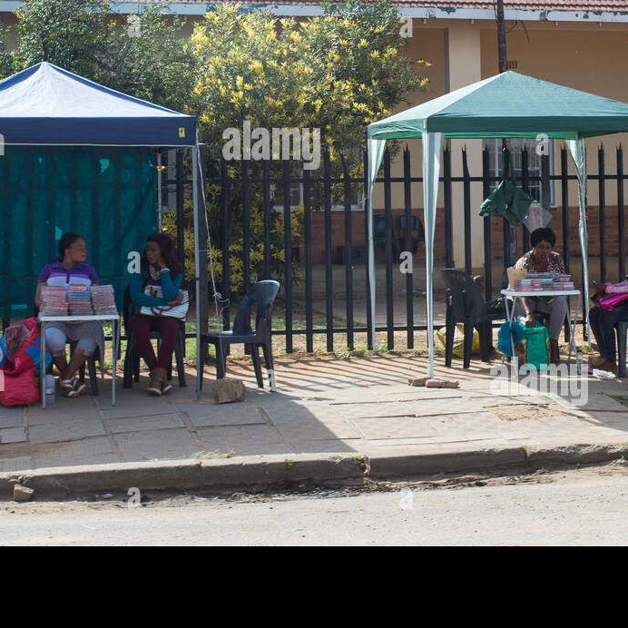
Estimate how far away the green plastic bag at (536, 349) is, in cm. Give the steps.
Edge pixels: (535, 326), (538, 368)
True size ~ 35.8 cm
Apparent size = sqrt((538 - 535)**2 + (368 - 326)**2) = 42 px
Focal length ~ 970 px
Distance from the camera = focal length * true size / apparent size = 970 * 35.8 / 42 = 826.8 cm
